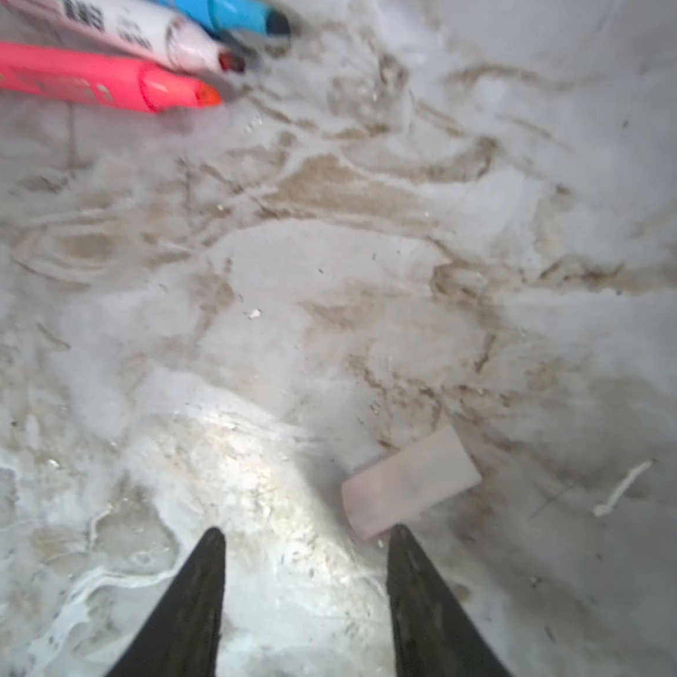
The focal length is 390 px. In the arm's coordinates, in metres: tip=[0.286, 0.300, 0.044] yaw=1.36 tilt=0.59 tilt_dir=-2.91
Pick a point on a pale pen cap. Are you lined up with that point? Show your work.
Pale pen cap: pixel (410, 483)
Going straight down, the gripper lands at: (333, 507)
Offset right in the image ≈ 0.023 m
Offset up in the image ≈ 0.009 m
Image right, in the arm's axes = (cos(yaw), sin(yaw)) = (cos(1.36), sin(1.36)) = (0.209, 0.978)
Image up, in the arm's axes = (-sin(yaw), cos(yaw)) = (-0.978, 0.209)
Move = offset right · image right + offset up · image up = 0.023 · (0.209, 0.978) + 0.009 · (-0.978, 0.209) = (-0.004, 0.024) m
Goal = tip + move = (0.286, 0.300) + (-0.004, 0.024) = (0.282, 0.324) m
Length of the move = √((-0.004)² + 0.024²) = 0.024 m
Lined up (within 0.02 m)? 0.024 ≥ 0.02, so no
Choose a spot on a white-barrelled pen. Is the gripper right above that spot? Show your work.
White-barrelled pen: pixel (118, 22)
Going straight down, the gripper lands at: (333, 507)
Offset right in the image ≈ -0.067 m
Offset up in the image ≈ 0.143 m
Image right, in the arm's axes = (cos(yaw), sin(yaw)) = (cos(1.36), sin(1.36)) = (0.209, 0.978)
Image up, in the arm's axes = (-sin(yaw), cos(yaw)) = (-0.978, 0.209)
Move = offset right · image right + offset up · image up = -0.067 · (0.209, 0.978) + 0.143 · (-0.978, 0.209) = (-0.154, -0.036) m
Goal = tip + move = (0.286, 0.300) + (-0.154, -0.036) = (0.132, 0.264) m
Length of the move = √((-0.154)² + (-0.036)²) = 0.158 m
Lined up (within 0.02 m)? 0.158 ≥ 0.02, so no
